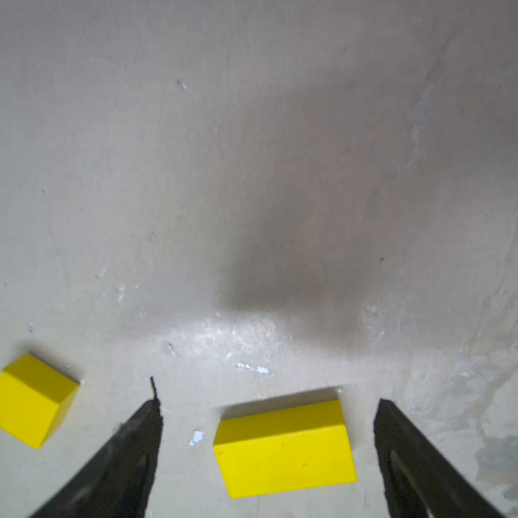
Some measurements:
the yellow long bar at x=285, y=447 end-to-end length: 6.0 cm.
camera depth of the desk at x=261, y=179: 11.8 cm.
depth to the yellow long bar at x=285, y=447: 13.0 cm.
